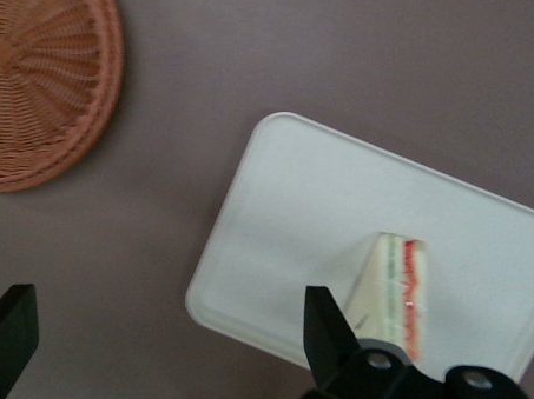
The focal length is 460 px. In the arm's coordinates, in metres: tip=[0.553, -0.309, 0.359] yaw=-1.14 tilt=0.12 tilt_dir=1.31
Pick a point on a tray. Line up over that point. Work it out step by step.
Tray: pixel (300, 211)
Where the gripper would land: (226, 163)
Gap right in the picture ≈ 0.082 m
Gap up in the picture ≈ -0.054 m
Picture right, in the arm's axes = (cos(yaw), sin(yaw)) = (cos(-1.14), sin(-1.14)) = (0.418, -0.909)
Picture up, in the arm's axes = (-sin(yaw), cos(yaw)) = (0.909, 0.418)
Move = gap right * picture right + gap up * picture up = 0.082 * (0.418, -0.909) + (-0.054) * (0.909, 0.418) = (-0.015, -0.097) m
Goal = tip + move = (0.553, -0.309) + (-0.015, -0.097) = (0.538, -0.406) m
Distance to move = sqrt((-0.015)^2 + (-0.097)^2) = 0.098 m
Lined up to begin with (within 0.02 m)? 0.098 >= 0.02, so no
